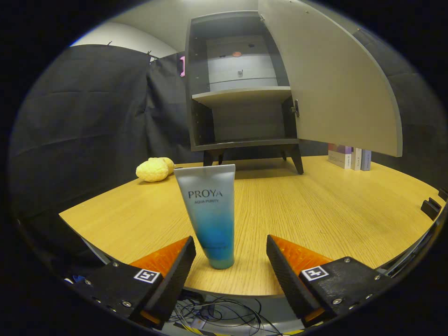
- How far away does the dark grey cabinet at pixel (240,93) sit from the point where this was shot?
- 44.8 cm.
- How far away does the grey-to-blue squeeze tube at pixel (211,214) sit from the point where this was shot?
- 11.6 cm.
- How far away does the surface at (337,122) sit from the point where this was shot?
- 21.5 cm.
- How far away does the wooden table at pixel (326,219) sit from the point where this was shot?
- 20.4 cm.
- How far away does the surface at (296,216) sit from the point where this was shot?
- 23.9 cm.
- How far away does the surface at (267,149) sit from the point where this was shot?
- 87.5 cm.
